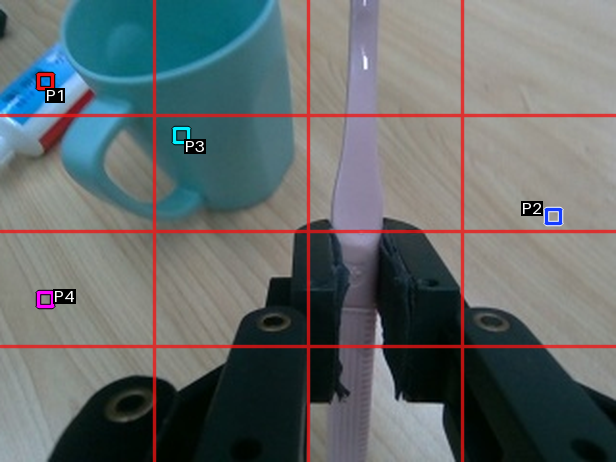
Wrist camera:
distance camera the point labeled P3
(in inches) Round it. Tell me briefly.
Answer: Looks like 7 in.
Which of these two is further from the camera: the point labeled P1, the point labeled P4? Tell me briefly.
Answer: That's the point labeled P1.
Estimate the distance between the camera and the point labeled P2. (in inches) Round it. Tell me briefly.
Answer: Depth: 8 in.
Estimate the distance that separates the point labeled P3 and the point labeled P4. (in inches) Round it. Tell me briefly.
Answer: About 5 in.
